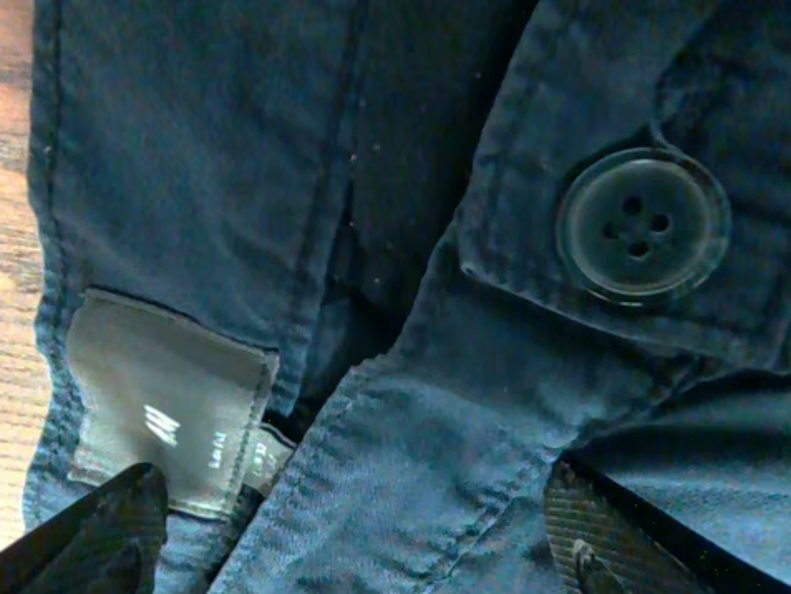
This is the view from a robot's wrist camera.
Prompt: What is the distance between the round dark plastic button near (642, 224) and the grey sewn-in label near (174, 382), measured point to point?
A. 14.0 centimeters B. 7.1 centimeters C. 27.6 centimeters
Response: B

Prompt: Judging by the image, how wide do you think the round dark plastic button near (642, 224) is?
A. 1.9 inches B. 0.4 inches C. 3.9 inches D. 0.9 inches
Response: D

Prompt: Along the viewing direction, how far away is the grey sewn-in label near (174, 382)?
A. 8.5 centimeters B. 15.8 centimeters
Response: A

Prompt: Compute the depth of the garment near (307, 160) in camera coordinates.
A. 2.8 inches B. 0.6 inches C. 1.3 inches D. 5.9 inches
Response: A

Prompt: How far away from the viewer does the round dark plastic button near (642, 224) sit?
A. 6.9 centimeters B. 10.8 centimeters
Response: A

